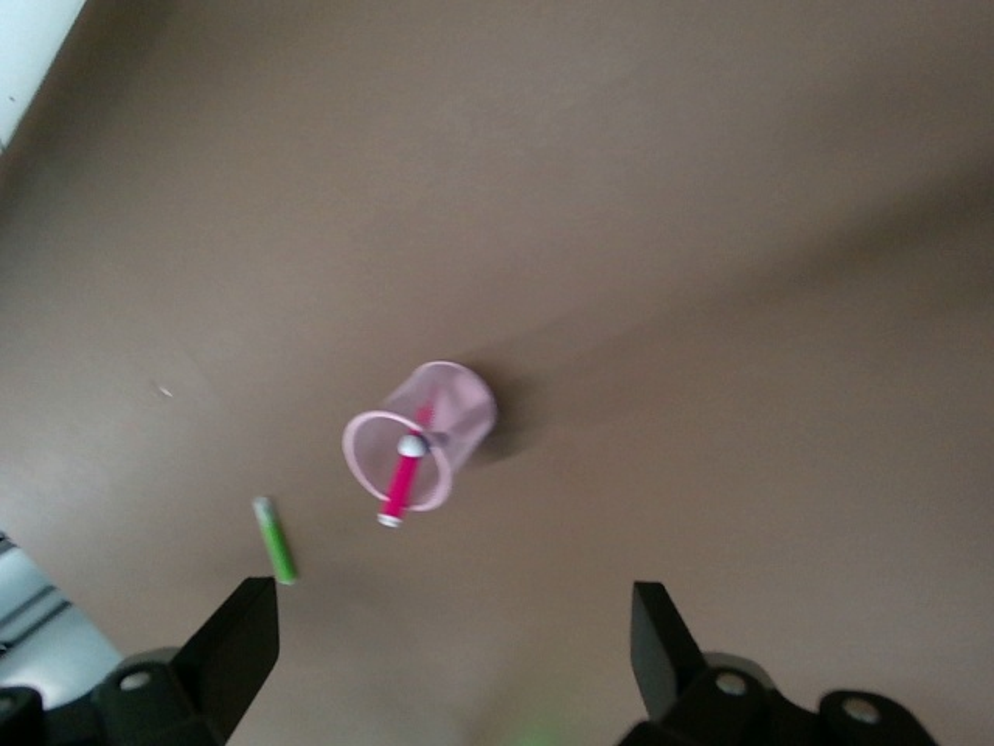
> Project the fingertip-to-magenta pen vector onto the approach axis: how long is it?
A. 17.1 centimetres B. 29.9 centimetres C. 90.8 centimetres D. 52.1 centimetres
B
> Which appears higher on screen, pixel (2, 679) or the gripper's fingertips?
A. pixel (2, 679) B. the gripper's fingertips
B
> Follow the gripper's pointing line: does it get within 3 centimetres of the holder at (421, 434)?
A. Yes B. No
B
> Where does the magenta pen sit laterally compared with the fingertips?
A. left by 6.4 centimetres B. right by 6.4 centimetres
A
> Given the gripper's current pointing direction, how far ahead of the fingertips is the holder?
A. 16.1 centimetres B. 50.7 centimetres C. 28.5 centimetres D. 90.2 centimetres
C
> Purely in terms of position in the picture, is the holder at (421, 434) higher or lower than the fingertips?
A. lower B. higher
B
